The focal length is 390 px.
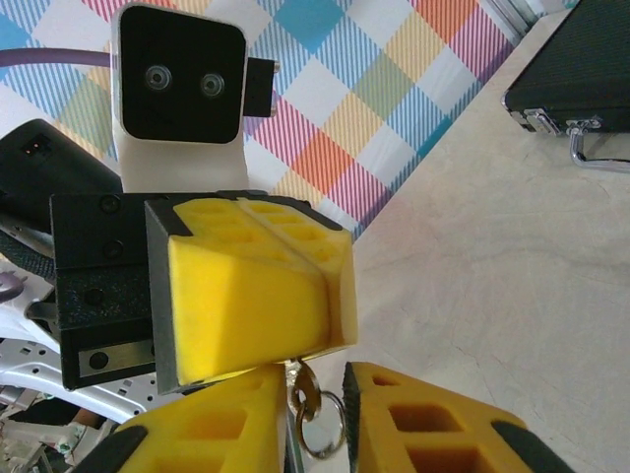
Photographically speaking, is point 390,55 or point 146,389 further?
point 390,55

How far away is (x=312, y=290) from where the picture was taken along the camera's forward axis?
3.04 inches

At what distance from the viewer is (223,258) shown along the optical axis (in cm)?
8.1

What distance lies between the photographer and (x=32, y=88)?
0.59 meters

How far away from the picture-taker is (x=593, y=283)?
0.30 metres

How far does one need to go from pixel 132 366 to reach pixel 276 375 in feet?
0.26

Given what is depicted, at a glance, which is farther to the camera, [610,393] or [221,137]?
[610,393]

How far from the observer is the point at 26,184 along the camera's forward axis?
6.81 inches

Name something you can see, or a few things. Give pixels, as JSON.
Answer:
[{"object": "thin metal ring", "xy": [321, 430]}]

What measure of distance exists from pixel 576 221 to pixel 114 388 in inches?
19.05

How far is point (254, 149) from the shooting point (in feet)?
2.28

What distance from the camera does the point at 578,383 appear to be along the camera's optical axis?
26.9cm

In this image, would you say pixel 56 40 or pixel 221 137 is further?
pixel 56 40

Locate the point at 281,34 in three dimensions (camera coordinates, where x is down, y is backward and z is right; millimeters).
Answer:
(-340, -644, -49)

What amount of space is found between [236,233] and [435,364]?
344mm

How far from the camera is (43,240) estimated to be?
0.18 m

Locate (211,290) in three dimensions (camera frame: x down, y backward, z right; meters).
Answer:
(0.011, -0.082, -0.021)

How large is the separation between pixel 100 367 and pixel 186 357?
68 millimetres
